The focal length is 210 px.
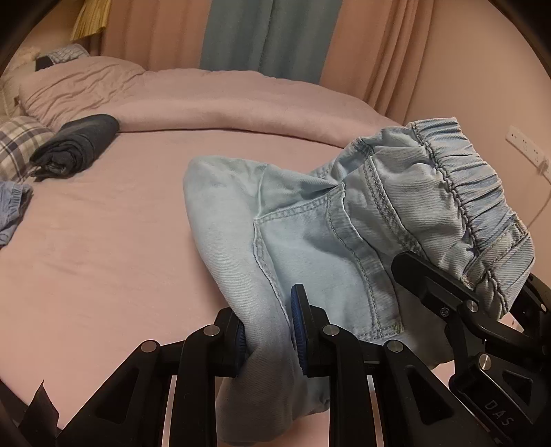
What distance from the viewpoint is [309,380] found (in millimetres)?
96

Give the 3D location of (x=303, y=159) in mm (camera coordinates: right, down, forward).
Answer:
(63, -161, 418)

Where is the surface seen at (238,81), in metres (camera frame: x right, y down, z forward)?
(-0.133, -0.611, 0.666)

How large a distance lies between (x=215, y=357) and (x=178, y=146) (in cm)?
43.5

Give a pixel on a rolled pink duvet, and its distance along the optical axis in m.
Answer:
(241, 103), 0.413 m

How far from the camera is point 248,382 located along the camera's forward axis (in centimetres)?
7.4

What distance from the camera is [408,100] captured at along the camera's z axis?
88.7 cm

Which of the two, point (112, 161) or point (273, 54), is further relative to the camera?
point (273, 54)

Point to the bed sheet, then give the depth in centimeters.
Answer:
(103,247), 20.1 centimeters

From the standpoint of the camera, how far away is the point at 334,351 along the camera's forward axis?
6.5 centimetres

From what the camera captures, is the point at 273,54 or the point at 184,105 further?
the point at 273,54

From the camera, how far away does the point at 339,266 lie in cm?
14.5

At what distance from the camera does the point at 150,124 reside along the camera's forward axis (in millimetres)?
369

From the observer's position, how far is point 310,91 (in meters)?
0.704

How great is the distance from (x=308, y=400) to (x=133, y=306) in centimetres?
17.3

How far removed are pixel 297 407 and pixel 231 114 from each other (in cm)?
48.1

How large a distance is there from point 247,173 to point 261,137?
0.348 m

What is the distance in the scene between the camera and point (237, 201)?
5.71 inches

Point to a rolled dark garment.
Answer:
[75,146]

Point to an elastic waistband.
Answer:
(465, 178)

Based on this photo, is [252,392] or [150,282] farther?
[150,282]
